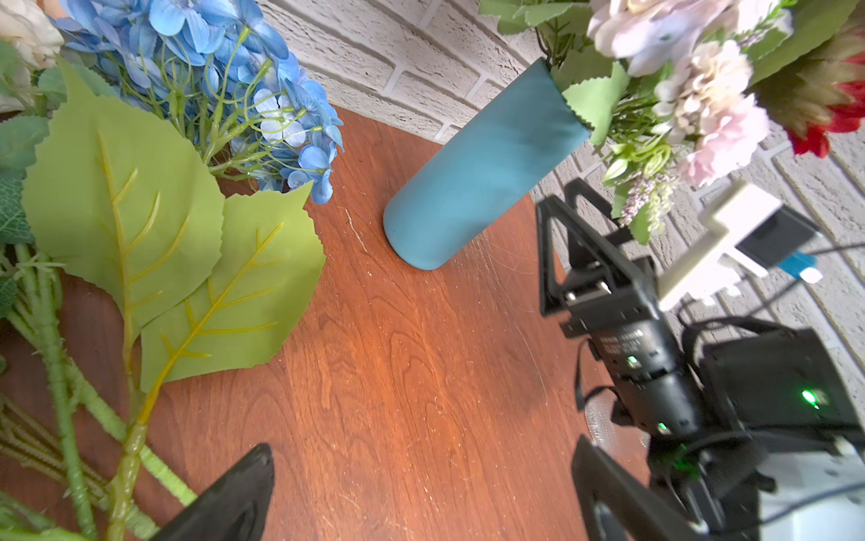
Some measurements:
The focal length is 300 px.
Prompt: Measuring how far the blue hydrangea is from the teal vase, with the tape's end hooked on the teal vase, which way does the tape run across the photo: right or left?
Response: Left.

Prompt: Does nudging the blue hydrangea toward the right edge of the picture mean closing in on the teal vase sideways?
Response: Yes.

